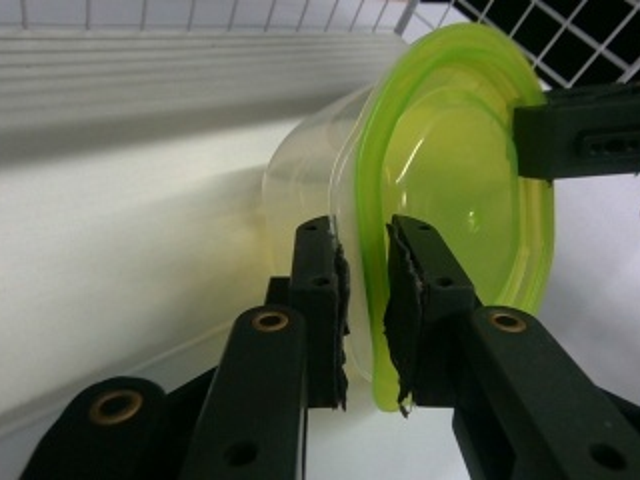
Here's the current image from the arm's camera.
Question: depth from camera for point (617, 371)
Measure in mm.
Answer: ~220 mm

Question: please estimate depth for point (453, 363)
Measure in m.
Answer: ~0.075 m

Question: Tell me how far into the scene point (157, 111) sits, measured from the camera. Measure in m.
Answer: ~0.187 m

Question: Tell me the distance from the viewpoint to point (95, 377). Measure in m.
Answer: ~0.119 m

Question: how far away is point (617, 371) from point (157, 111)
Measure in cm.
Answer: ~25.7 cm

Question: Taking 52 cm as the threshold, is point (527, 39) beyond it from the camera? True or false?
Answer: false

